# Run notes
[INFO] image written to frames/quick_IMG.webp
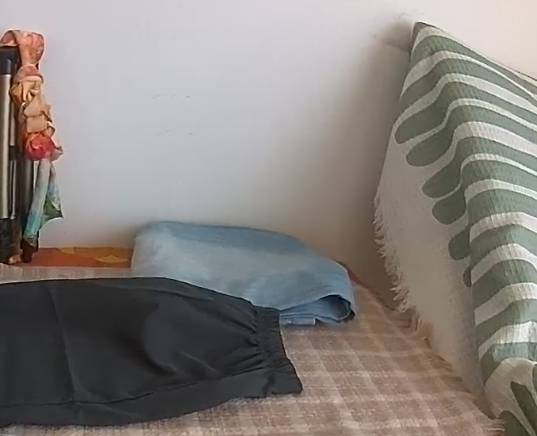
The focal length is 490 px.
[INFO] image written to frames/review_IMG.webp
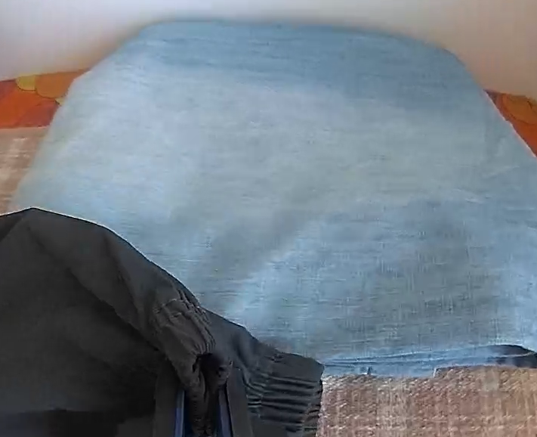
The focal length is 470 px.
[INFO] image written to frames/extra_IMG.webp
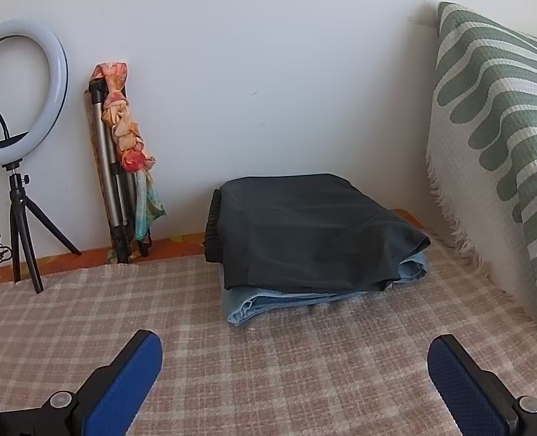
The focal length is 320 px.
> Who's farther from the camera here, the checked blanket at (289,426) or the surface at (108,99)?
The surface at (108,99)
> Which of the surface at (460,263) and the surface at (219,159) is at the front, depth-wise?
The surface at (460,263)
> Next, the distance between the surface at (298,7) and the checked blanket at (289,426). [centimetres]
56.8 cm
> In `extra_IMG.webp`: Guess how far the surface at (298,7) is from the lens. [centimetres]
44.7 cm
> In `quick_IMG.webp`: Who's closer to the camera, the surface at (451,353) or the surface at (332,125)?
The surface at (451,353)
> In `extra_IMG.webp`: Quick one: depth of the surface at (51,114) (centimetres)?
42.4 cm
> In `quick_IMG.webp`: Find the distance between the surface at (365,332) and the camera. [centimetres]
60.3 cm
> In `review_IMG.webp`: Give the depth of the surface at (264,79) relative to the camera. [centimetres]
27.0 cm
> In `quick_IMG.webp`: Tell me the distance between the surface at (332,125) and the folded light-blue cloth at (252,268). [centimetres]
28.7 cm
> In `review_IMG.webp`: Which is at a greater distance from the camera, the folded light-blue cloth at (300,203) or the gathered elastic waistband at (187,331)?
The folded light-blue cloth
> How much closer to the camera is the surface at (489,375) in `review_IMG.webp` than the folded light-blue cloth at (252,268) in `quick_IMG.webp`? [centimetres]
42.6 cm
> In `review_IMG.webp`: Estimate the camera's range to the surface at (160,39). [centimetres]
29.1 cm
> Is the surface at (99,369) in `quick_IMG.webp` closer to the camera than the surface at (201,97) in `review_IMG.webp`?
No
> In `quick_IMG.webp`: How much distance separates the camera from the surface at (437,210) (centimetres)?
65.7 cm
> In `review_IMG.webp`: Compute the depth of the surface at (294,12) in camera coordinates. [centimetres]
32.2 cm
